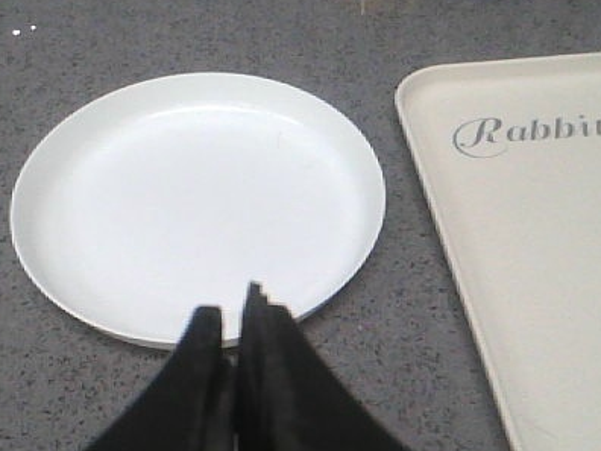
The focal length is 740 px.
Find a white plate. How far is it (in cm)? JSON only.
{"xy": [184, 190], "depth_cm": 39.5}
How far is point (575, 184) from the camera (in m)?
0.380
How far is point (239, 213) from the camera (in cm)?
38.2
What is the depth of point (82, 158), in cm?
40.7
